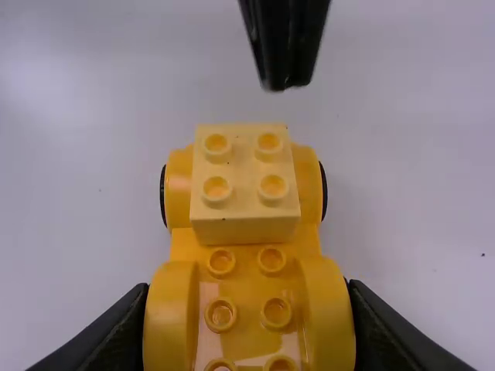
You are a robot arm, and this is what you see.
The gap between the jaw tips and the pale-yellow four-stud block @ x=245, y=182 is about 0.038 meters.
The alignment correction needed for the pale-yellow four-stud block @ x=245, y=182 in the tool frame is 0.002 meters to the left and 0.037 meters up.
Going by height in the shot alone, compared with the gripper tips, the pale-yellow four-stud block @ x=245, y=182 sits higher.
